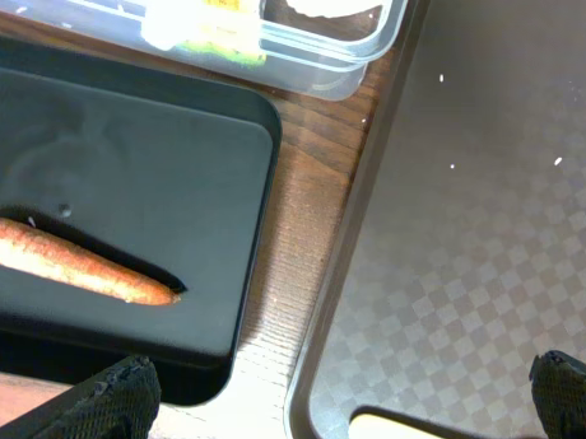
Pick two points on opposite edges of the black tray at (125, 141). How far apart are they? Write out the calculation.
True span ~ 20.4 cm
Edges: (46, 378), (110, 61)
Apparent span = sqrt((110 - 46)**2 + (378 - 61)**2) = 323 px
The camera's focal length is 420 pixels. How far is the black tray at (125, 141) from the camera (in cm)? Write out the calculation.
Depth = focal length * true span / apparent span = 420 * 20.4 / 323 = 26.5 cm
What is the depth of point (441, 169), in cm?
28.5
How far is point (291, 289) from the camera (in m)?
0.280
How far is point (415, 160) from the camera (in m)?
0.284
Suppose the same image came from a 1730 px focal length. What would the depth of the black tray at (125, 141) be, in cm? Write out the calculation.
Depth = focal length * true span / apparent span = 1730 * 20.4 / 323 = 109.3 cm
